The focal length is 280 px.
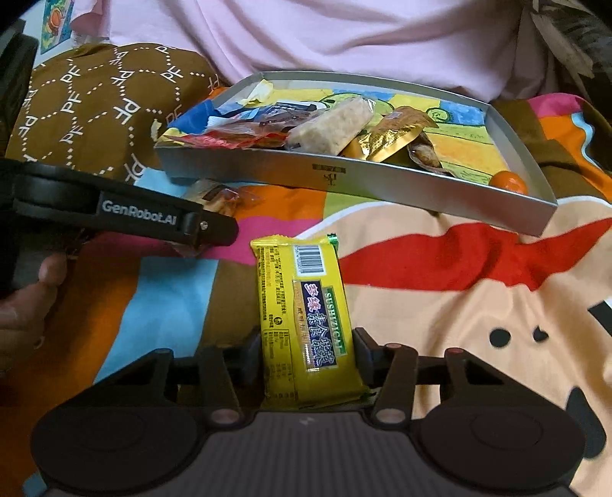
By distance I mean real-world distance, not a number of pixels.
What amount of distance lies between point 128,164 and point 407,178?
0.255m

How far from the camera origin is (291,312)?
0.137m

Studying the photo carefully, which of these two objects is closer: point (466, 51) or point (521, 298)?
point (521, 298)

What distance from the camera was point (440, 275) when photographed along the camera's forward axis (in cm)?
16.6

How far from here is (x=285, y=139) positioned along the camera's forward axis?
0.198 metres

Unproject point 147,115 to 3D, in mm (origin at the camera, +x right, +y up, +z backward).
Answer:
(-176, 165, -243)

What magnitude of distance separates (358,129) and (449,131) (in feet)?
0.485

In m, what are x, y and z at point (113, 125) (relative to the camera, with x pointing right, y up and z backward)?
(-0.199, 0.143, -0.213)

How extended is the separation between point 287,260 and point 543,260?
0.198 meters

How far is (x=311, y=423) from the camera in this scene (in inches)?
2.14

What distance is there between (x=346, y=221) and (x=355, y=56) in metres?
0.320

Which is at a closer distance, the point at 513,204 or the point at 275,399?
the point at 275,399

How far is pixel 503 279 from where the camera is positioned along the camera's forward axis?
151 mm

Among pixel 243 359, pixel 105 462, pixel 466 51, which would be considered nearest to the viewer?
pixel 105 462

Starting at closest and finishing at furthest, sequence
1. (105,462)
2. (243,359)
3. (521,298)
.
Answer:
(105,462) < (243,359) < (521,298)

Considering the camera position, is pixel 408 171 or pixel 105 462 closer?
pixel 105 462

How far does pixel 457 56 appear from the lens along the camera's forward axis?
32.1 centimetres

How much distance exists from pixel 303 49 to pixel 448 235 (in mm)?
351

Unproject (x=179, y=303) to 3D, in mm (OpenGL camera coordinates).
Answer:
(-81, -24, -164)

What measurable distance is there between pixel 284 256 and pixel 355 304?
0.170 ft

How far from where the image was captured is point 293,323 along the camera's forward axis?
0.438 feet

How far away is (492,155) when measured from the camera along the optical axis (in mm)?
251

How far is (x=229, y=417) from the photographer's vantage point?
0.055 m
